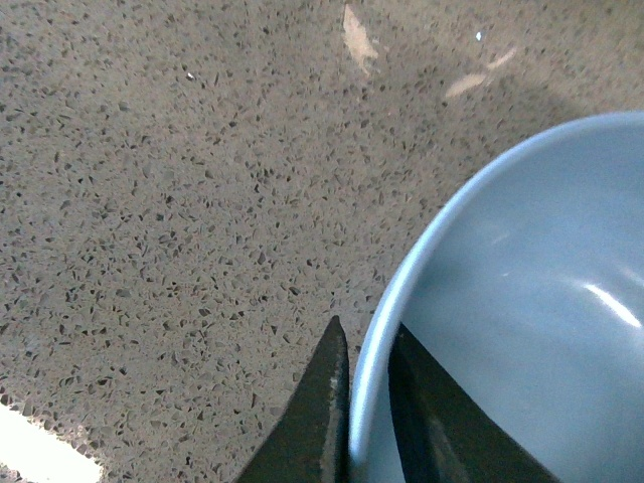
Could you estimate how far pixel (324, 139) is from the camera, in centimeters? 13.8
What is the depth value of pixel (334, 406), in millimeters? 69
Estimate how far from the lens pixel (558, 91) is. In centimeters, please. 15.2
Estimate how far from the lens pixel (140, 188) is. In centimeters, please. 12.8
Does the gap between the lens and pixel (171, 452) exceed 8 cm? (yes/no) yes
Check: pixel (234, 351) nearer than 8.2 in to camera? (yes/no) yes
